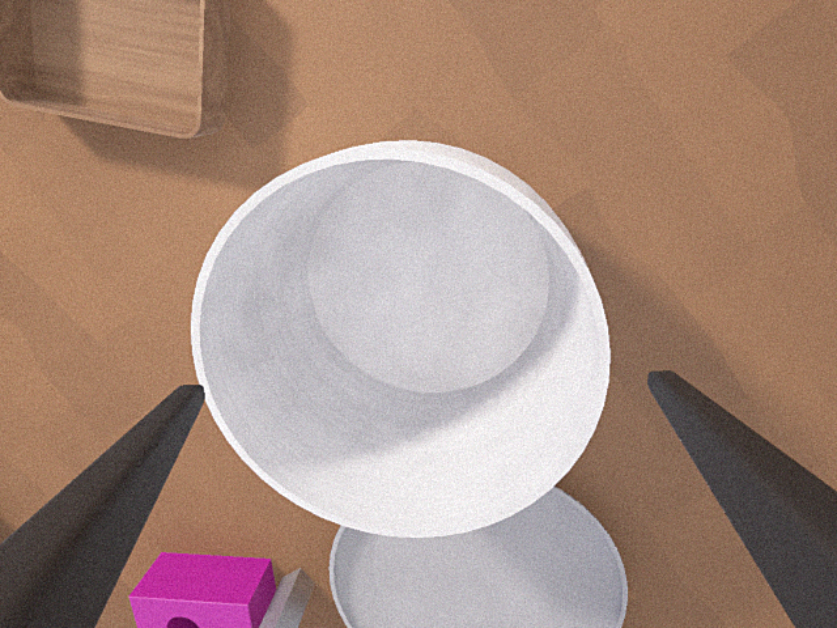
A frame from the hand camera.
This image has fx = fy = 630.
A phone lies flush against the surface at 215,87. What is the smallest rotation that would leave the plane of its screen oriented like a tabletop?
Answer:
about 90 degrees
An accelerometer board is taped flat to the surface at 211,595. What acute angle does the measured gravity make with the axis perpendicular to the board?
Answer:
about 88 degrees
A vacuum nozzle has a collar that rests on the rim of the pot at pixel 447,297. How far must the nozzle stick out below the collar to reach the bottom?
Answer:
about 8.9 cm
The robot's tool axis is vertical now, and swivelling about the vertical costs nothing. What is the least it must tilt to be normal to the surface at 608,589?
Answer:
about 25 degrees
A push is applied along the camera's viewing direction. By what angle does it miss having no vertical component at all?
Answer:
about 68 degrees
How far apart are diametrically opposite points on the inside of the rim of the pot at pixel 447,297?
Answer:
about 13.6 cm
